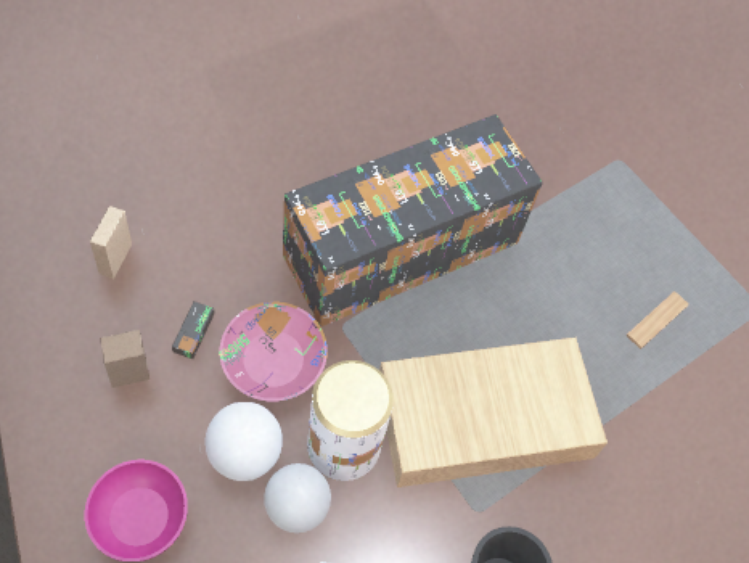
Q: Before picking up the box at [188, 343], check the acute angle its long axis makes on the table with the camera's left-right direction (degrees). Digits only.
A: 72
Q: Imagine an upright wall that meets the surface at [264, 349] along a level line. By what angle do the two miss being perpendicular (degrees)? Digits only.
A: 0
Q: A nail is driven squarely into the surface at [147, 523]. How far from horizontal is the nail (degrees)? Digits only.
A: 90
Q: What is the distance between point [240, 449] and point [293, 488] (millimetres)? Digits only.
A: 55
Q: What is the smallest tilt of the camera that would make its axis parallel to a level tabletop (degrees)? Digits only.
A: 62
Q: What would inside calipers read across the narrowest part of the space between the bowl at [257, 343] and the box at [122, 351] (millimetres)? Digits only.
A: 65
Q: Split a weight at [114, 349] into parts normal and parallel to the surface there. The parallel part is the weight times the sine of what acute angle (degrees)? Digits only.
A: 1
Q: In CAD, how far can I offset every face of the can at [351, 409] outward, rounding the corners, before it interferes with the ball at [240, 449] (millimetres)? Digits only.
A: 23
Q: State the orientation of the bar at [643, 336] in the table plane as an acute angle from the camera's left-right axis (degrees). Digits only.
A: 42
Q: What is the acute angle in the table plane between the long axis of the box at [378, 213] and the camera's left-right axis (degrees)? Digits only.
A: 27
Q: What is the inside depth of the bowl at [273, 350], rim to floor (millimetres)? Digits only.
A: 19
